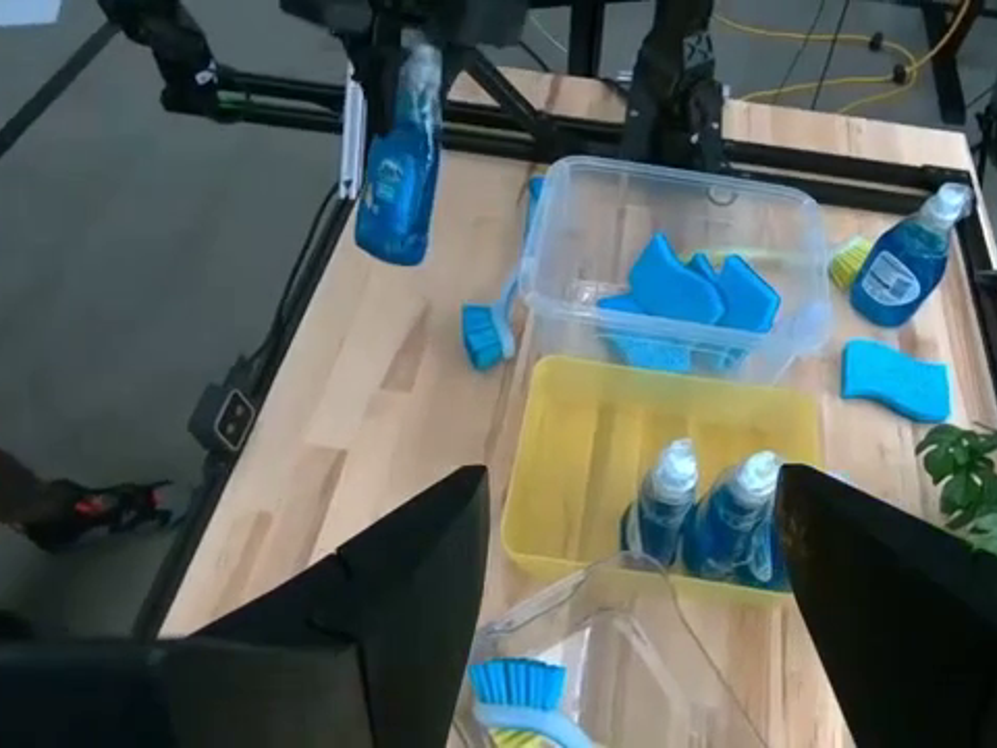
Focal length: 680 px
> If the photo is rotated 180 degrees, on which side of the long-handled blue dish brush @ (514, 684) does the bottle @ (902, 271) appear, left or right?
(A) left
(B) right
A
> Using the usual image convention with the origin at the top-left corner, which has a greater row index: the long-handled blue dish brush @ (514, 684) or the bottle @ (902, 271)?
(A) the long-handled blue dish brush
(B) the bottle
A
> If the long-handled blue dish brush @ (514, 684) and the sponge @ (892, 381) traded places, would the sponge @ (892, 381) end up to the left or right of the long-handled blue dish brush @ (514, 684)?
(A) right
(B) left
B
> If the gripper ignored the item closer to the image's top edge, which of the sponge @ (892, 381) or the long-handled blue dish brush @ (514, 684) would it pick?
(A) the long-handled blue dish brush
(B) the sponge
A
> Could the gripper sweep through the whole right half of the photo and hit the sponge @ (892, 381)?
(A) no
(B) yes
B
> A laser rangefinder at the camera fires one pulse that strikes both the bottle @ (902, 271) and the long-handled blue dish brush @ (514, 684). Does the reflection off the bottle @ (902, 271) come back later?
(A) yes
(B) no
A
